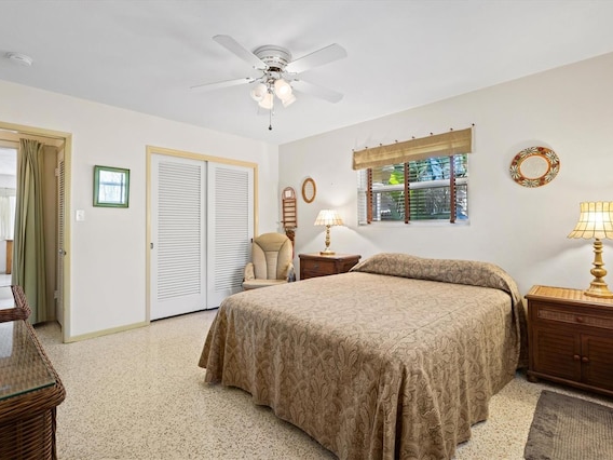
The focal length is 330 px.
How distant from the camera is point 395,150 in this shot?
12.2ft

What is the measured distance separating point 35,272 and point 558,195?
5.38 m

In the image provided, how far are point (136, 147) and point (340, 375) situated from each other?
347 centimetres

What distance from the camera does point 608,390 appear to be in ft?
7.04

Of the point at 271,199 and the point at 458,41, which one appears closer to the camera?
the point at 458,41

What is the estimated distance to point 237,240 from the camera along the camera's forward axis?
480 cm

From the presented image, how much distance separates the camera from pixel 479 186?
314 cm

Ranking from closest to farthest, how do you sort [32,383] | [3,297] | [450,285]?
[32,383]
[3,297]
[450,285]

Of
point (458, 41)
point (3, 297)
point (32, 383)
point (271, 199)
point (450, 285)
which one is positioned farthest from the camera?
point (271, 199)

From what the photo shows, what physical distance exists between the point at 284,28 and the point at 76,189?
2679 millimetres

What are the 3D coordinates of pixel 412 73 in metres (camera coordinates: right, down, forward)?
(0.90, -1.33, 2.78)

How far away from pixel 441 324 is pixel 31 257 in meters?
4.36

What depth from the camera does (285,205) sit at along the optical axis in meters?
5.09

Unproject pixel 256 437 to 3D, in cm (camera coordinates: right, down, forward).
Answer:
(-29, 118, 184)

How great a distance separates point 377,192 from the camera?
4.00 metres

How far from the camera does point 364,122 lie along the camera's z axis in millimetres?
4048

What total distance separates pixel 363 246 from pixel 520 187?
1.76 meters

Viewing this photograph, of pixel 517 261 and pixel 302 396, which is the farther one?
pixel 517 261

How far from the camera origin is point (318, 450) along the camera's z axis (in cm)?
175

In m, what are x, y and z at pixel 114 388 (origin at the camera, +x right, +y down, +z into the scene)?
(-1.41, 1.17, 2.39)

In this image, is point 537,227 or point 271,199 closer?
point 537,227

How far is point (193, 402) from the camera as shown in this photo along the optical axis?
2206mm

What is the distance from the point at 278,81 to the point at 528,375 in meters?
2.84
